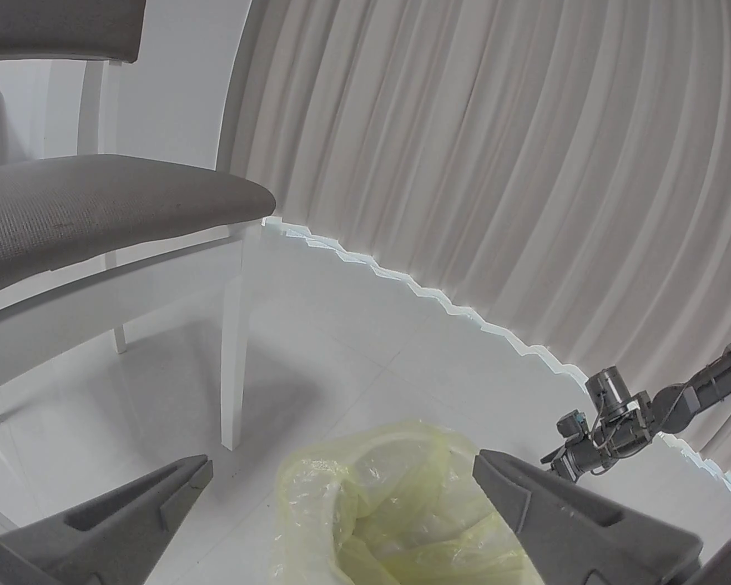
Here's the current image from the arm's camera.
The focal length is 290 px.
Camera-to-spot at [131, 464] range? Answer in mm. Answer: 329
From the camera, how far is the spot at [117, 454]? Answer in mm. Answer: 331
Work out how far the spot at [564, 198] is from the spot at [216, 125]. Answer in mm. Answer: 2058
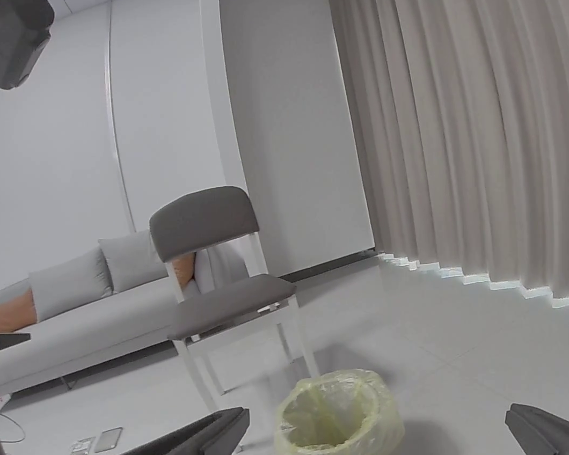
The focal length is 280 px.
Camera-to-spot at [313, 111] range? Answer in mm. Answer: 2513
From the camera, how far is the spot at [304, 409]? Answer in mm. Answer: 574
Work out how far the spot at [304, 409] is from the spot at [265, 362]. Answer in mm. Answer: 718
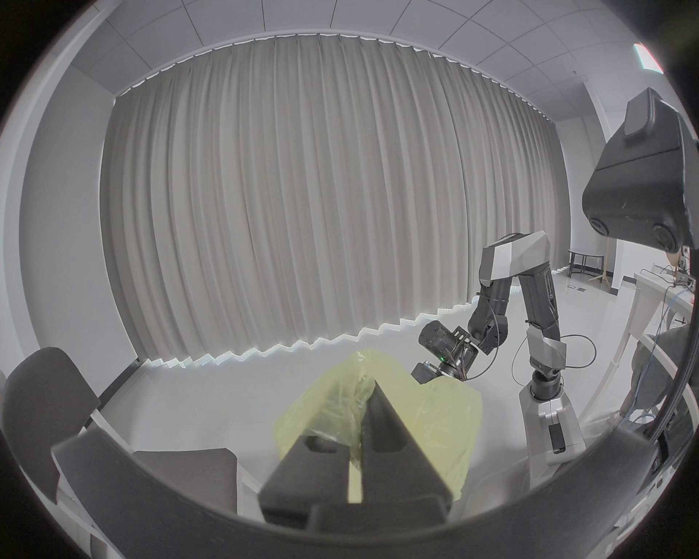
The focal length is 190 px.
Camera-to-spot at [344, 198] range? Answer in mm. Answer: 1317
From the camera, how far is the spot at [232, 271]? Answer in mm. Answer: 1280
Work out how far the spot at [227, 201] is from the spot at [344, 198]. Answer in mm. Answer: 850
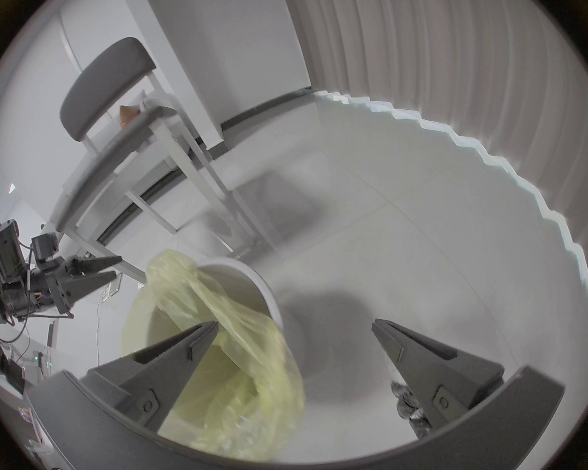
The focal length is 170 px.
Camera-to-spot at [387, 114] range? Answer in mm. Answer: 881
From the camera, how far is the spot at [248, 121]? Answer in mm. Answer: 1501
Work out how far the spot at [387, 114] is from the spot at [310, 104]. Answer in mm. Answer: 770
